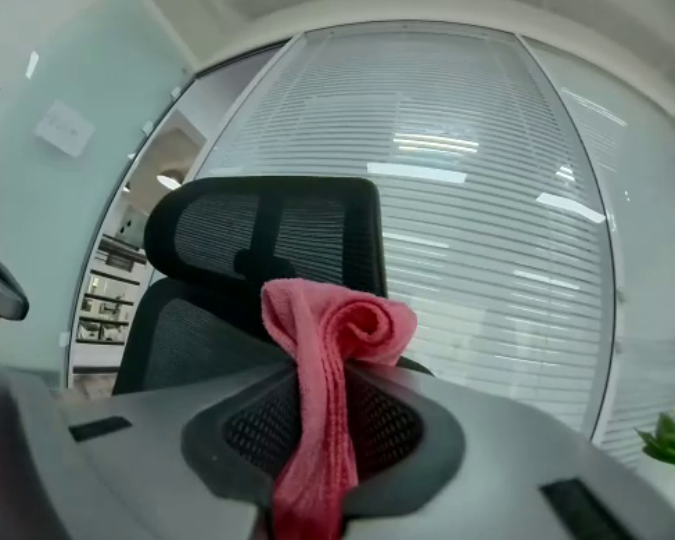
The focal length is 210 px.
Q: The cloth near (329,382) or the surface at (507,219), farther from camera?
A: the surface at (507,219)
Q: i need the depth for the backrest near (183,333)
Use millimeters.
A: 302 mm
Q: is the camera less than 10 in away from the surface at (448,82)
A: nope
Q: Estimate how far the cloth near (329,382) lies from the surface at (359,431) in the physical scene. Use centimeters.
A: 2.8 cm
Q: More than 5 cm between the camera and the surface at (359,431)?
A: yep
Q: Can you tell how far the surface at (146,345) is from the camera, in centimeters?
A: 29.8 cm
